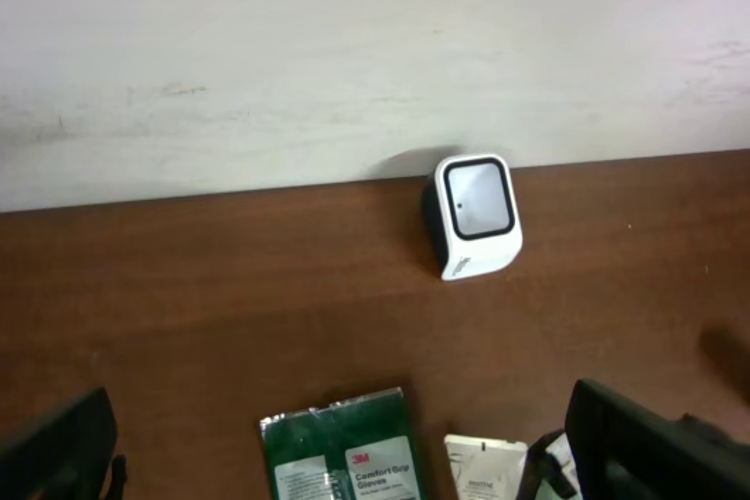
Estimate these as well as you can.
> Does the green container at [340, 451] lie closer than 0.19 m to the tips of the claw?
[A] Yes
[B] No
[B]
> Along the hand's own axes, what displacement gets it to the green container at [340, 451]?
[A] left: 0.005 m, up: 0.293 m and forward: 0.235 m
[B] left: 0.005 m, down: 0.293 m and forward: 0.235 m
[B]
